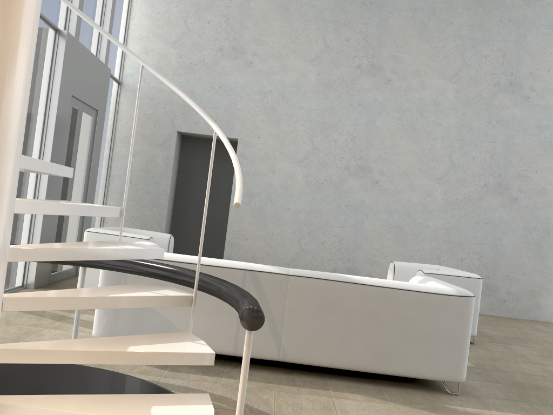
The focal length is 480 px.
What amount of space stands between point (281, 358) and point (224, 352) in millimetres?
382

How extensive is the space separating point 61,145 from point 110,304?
11.5 ft

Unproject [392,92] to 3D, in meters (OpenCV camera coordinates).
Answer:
(1.70, -1.69, 7.01)

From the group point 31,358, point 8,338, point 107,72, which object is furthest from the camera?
point 107,72

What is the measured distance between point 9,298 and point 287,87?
5.61 m

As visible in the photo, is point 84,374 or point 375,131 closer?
point 84,374

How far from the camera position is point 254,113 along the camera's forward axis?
7000 mm

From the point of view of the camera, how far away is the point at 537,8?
704cm

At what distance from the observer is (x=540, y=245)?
23.0ft

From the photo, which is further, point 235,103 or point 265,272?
point 235,103

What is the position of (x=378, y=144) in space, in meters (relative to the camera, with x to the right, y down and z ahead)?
(1.49, -0.92, 7.00)

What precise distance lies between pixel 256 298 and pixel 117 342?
1195 mm

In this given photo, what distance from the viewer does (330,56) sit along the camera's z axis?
276 inches

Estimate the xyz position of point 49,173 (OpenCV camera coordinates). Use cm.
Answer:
(-120, -18, 252)

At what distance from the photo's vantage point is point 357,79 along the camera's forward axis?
7.01 m

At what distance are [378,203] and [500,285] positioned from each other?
2.14m

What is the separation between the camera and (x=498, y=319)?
670 centimetres

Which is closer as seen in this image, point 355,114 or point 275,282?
point 275,282

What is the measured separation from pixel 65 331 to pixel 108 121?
12.7ft

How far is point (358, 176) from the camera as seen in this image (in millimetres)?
6994

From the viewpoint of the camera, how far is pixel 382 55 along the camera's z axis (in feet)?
23.0

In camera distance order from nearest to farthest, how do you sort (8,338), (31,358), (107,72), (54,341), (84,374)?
(31,358) → (54,341) → (84,374) → (8,338) → (107,72)

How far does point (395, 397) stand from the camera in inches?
121
